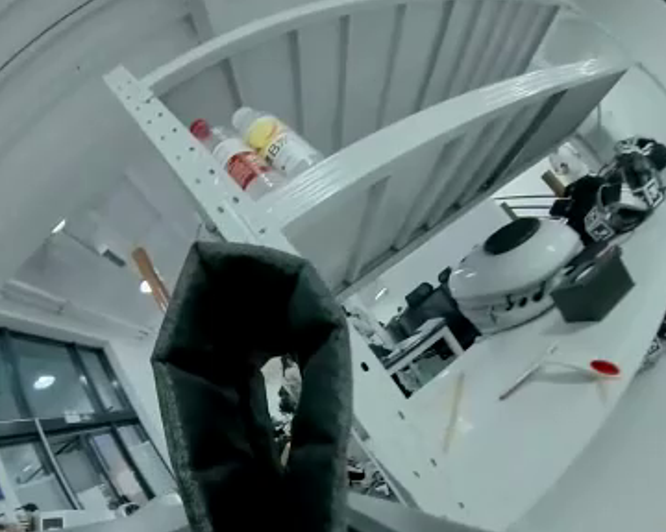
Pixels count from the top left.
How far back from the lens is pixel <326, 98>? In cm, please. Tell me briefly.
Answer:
Measured from the camera, pixel <326, 98> is 85.6 centimetres away.
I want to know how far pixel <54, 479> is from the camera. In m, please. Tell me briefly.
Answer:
Looking through the camera, pixel <54, 479> is about 1.766 metres away.
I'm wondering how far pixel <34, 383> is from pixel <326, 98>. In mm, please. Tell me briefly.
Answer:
Pixel <326, 98> and pixel <34, 383> sit about 5216 millimetres from each other.
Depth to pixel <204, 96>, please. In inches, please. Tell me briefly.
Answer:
Pixel <204, 96> lies at roughly 23.1 inches from the camera.
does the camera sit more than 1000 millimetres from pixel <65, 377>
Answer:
yes
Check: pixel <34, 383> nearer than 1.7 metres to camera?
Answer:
no
